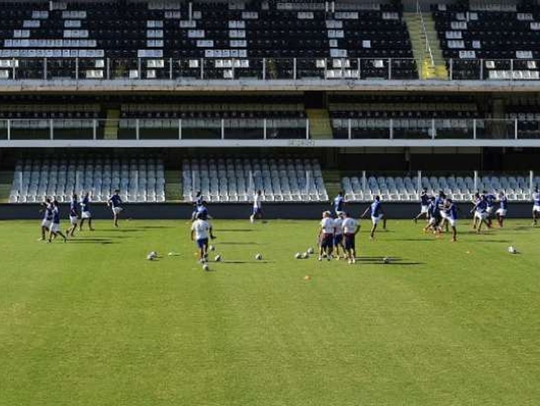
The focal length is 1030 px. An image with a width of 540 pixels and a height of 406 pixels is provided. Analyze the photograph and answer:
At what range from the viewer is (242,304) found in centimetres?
1998

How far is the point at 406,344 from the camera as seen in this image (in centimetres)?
1614

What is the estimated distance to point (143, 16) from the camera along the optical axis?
54.8 meters

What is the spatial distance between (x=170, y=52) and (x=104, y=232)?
681 inches

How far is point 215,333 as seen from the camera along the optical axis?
55.7ft

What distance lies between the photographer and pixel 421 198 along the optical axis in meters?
40.5

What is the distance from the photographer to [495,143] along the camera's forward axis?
157ft

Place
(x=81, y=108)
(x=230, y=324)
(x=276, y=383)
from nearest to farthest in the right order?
(x=276, y=383) < (x=230, y=324) < (x=81, y=108)

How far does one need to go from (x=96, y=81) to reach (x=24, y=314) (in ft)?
95.1

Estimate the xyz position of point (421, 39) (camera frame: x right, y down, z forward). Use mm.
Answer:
(7948, -8586, 54163)

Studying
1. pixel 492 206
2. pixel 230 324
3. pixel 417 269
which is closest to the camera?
pixel 230 324

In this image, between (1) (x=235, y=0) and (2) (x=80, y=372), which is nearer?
(2) (x=80, y=372)

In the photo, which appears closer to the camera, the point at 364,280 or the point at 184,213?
the point at 364,280

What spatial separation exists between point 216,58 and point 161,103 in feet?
11.7

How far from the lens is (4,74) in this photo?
45.9 metres

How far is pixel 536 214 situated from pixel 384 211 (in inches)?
285

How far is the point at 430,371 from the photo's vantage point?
14369 millimetres

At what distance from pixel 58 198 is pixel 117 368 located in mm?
32075

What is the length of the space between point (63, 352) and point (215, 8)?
4253cm

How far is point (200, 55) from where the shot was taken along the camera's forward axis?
51.9 m

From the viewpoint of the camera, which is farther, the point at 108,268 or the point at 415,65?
the point at 415,65

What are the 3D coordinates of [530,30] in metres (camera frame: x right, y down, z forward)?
(13.96, -9.21, 55.23)

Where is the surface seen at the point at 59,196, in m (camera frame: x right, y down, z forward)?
(-9.34, -0.27, 45.68)
